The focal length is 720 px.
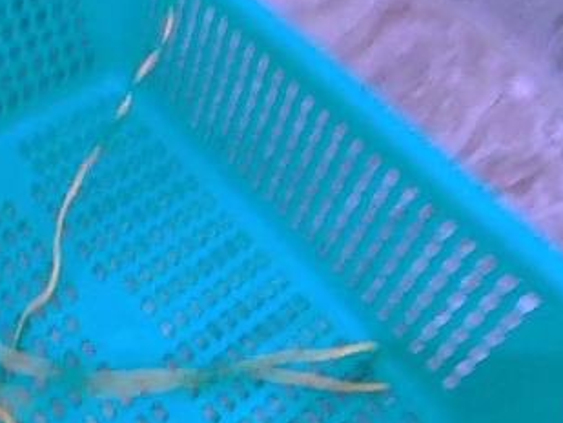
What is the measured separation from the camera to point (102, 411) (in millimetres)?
332

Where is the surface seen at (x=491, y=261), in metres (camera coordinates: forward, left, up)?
(0.303, -0.084, -0.020)

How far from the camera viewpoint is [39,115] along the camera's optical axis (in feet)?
1.357

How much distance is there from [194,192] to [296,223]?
6.2 centimetres

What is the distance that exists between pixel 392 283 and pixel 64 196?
181 millimetres

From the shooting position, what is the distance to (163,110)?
42.4 centimetres

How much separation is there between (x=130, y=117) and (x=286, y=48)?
130mm

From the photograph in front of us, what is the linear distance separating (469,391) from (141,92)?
9.70 inches

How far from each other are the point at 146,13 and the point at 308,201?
14.3 centimetres

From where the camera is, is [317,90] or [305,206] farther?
[305,206]

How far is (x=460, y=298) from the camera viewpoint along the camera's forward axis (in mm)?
323

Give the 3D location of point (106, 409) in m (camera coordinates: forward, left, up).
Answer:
(0.335, 0.081, -0.091)

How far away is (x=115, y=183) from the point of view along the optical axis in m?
0.397

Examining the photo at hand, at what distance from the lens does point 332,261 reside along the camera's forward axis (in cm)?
37.1

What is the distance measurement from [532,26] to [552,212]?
0.630 feet

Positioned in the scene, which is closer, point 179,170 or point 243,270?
point 243,270

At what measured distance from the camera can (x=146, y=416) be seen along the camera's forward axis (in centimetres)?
33.4

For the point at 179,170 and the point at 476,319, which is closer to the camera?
the point at 476,319

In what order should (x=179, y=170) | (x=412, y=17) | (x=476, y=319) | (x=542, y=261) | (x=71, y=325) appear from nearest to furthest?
(x=542, y=261)
(x=476, y=319)
(x=71, y=325)
(x=179, y=170)
(x=412, y=17)

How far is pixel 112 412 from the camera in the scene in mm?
335

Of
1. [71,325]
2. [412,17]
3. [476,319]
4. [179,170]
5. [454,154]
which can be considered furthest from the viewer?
[412,17]

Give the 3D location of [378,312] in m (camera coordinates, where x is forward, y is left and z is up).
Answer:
(0.361, -0.046, -0.048)

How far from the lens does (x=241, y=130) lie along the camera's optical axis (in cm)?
38.3
